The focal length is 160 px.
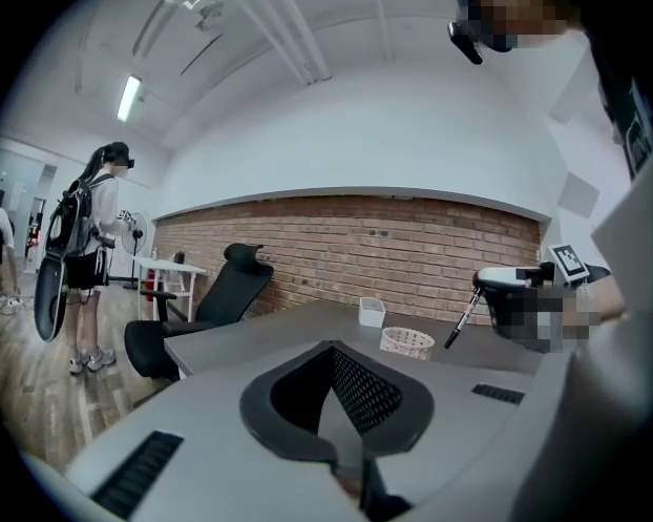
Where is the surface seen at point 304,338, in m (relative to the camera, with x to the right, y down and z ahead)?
(-0.061, 0.218, 0.415)

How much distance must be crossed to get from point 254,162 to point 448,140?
1475 millimetres

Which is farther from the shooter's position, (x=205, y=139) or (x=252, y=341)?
(x=205, y=139)

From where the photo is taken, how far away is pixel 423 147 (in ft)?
2.382

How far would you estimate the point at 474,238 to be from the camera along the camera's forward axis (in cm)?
71.4

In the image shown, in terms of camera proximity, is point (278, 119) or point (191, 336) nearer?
point (191, 336)

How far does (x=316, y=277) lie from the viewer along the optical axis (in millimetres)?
1028

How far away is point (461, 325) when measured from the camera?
185 mm

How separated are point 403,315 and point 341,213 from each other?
0.728 m

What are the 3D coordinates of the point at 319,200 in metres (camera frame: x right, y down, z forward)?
(-0.049, -0.431, 1.076)

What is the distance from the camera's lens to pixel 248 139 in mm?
1296

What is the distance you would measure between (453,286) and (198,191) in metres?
2.577

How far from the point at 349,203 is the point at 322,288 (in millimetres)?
582

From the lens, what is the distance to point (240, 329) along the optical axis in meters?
0.393

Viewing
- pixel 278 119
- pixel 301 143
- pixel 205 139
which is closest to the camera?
pixel 301 143

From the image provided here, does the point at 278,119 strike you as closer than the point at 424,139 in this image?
No

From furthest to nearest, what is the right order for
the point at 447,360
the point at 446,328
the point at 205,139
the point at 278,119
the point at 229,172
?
the point at 205,139, the point at 229,172, the point at 278,119, the point at 446,328, the point at 447,360

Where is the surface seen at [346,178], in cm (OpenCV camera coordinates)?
(12.1, -49.7, 87.7)

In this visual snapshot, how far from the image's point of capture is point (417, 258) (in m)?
0.827

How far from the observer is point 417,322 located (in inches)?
26.76

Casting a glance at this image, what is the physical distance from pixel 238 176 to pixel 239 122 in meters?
1.000

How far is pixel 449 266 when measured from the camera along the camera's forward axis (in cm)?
75.7

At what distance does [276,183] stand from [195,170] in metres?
1.746
